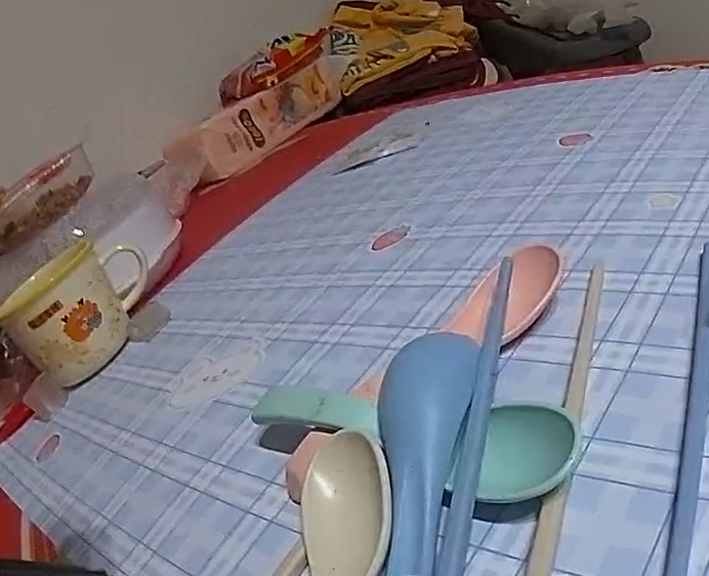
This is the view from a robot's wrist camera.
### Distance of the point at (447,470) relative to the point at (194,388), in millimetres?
208 mm

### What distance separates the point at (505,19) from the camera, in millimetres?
1068 mm

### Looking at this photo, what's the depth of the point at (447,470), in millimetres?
188 mm

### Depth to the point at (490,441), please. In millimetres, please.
192 mm

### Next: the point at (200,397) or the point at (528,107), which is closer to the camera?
the point at (200,397)

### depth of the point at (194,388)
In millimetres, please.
356 mm

